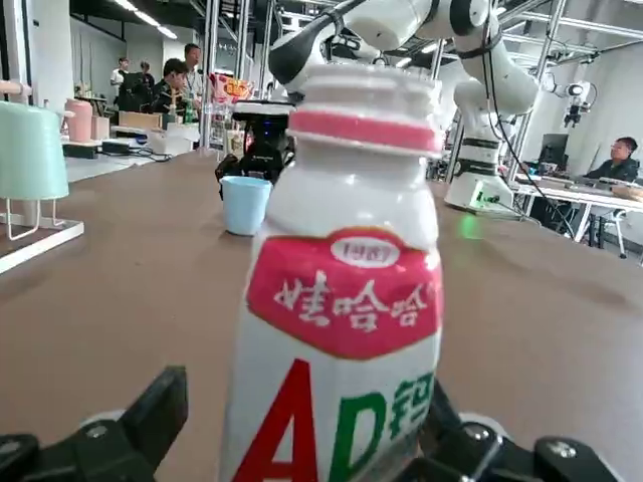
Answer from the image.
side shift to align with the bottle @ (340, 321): 0.013 metres right
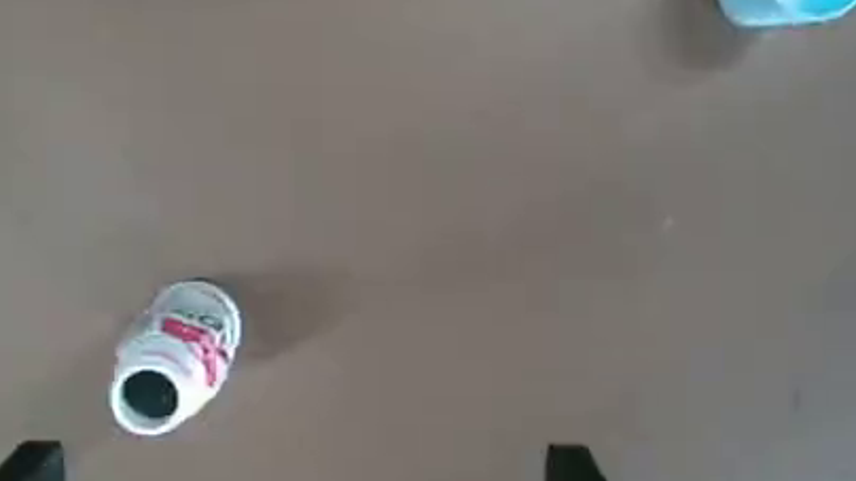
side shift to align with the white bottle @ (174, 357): 0.088 metres left
